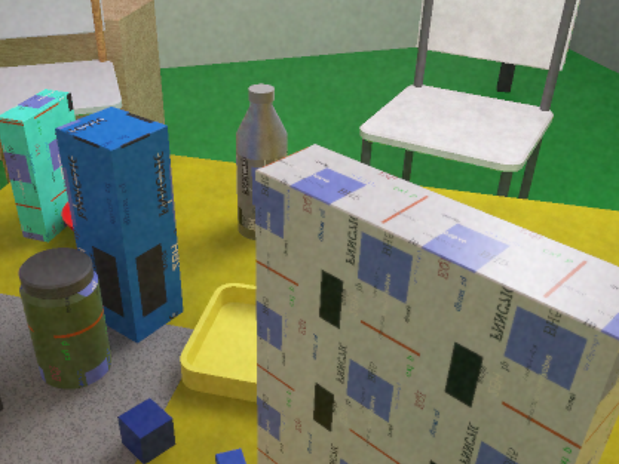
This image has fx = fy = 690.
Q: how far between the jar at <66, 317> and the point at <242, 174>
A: 319 mm
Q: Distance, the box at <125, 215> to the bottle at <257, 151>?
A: 233 mm
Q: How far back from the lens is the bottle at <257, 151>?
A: 822 mm
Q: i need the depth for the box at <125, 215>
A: 632 mm
